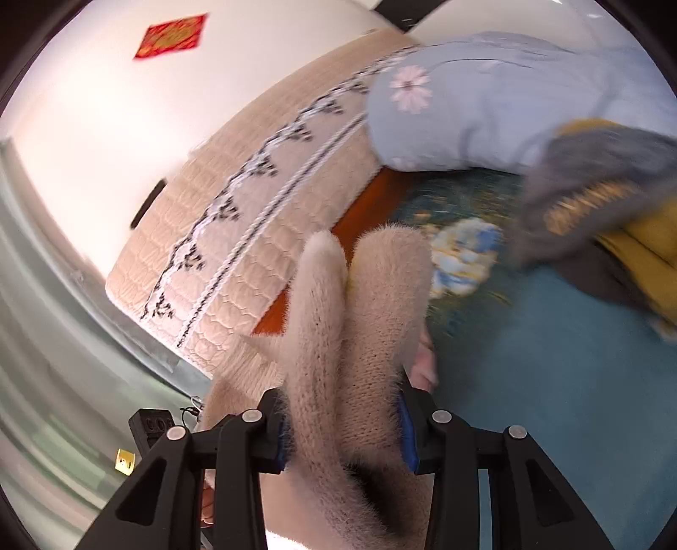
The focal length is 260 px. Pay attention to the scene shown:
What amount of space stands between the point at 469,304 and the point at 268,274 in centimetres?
49.8

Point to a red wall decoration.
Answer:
[171, 36]

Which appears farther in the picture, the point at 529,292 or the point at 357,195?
the point at 357,195

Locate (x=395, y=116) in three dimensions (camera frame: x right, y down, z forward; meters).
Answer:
(0.146, -0.511, 0.589)

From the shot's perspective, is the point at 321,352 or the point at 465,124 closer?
the point at 321,352

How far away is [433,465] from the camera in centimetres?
6.1

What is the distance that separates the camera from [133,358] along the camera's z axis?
0.670 metres

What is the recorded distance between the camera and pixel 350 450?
82mm

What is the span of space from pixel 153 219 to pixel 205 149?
25.8cm

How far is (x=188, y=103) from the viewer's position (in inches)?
25.08

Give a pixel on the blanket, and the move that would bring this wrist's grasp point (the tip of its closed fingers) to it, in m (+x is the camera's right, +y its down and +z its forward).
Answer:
(550, 401), offset (0.212, 0.070, 0.060)

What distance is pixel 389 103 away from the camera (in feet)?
1.911

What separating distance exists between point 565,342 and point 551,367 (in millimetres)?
35

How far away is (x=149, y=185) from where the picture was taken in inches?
24.90

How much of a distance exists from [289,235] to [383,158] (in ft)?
1.260

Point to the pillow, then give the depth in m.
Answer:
(486, 97), 0.371 m

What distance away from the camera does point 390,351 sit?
0.333 feet

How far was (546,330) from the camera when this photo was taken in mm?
238

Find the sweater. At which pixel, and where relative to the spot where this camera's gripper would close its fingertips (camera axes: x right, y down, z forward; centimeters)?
(360, 338), offset (0.6, -2.0, -2.5)

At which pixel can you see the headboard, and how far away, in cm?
(253, 236), 64.2 cm

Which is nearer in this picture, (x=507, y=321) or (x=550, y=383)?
(x=550, y=383)

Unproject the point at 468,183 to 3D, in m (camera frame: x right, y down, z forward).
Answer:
(0.317, -0.289, 0.557)
